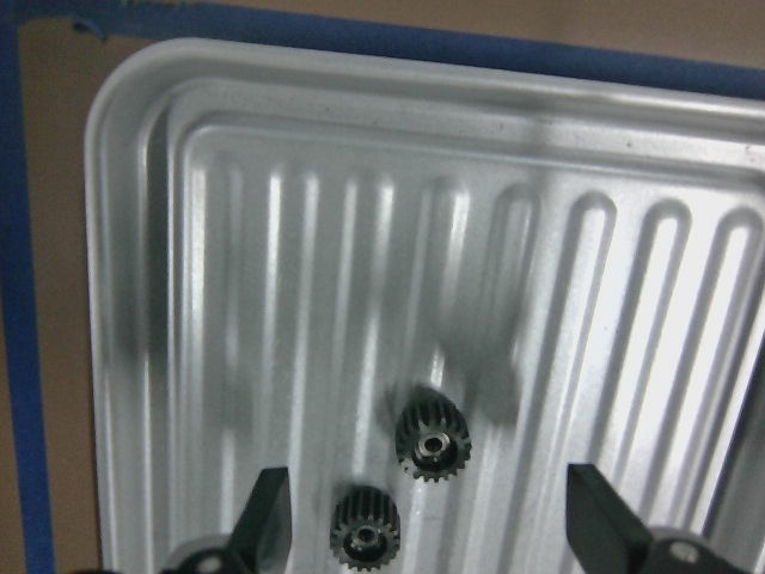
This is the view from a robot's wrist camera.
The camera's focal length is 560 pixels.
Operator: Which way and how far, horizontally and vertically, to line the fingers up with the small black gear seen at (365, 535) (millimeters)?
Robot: Adjust 18mm left and 20mm down.
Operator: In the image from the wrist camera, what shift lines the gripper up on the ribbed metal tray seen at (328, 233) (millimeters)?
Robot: Translate 27mm left and 73mm up.
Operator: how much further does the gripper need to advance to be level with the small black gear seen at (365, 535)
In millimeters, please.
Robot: It's 9mm.
